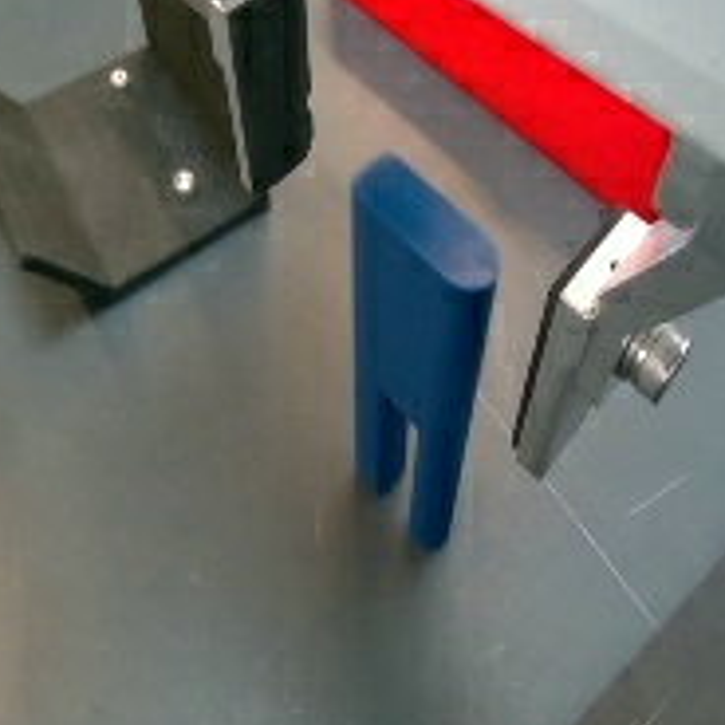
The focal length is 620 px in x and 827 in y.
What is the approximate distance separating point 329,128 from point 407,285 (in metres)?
0.193

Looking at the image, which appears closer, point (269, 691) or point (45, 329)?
point (269, 691)

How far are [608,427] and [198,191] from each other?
0.195m

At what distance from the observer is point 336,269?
10.81 inches

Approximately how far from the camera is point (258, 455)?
0.230 metres

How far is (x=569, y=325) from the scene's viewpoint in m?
0.108

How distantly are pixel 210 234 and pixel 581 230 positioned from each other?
17.0 cm

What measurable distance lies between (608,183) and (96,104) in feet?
0.838

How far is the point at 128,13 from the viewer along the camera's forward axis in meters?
0.373

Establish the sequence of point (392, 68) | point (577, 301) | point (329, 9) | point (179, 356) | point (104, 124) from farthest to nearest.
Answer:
1. point (329, 9)
2. point (392, 68)
3. point (104, 124)
4. point (179, 356)
5. point (577, 301)

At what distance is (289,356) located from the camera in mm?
252

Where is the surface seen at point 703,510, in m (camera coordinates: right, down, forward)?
(0.124, 0.040, 0.220)

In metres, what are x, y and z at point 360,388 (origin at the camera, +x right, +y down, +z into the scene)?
(-0.001, 0.006, 0.192)

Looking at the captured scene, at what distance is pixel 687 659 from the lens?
0.176 m

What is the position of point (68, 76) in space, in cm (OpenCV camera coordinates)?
(-16.2, -11.8, 34.3)

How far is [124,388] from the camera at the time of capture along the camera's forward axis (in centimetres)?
24.5

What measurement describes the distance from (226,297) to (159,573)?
0.096m

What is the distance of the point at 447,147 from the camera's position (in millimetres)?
314

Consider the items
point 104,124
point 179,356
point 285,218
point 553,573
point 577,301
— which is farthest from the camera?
point 104,124

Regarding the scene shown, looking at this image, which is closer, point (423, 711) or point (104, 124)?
point (423, 711)

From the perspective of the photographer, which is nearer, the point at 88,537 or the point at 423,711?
the point at 423,711

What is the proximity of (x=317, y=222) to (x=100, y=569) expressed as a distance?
14.7cm

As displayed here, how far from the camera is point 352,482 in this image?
8.86 inches
